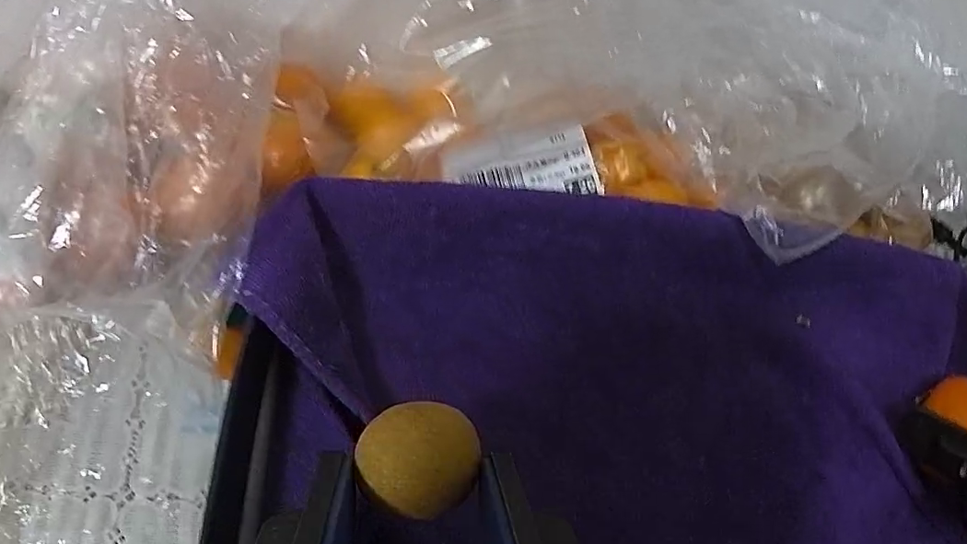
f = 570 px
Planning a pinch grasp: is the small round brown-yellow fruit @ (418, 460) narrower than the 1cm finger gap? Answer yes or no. No
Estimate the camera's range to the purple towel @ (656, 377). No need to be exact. 18cm
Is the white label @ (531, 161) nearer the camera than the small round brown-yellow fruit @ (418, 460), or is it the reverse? The small round brown-yellow fruit
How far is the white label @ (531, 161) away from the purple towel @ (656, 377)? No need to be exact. 9cm
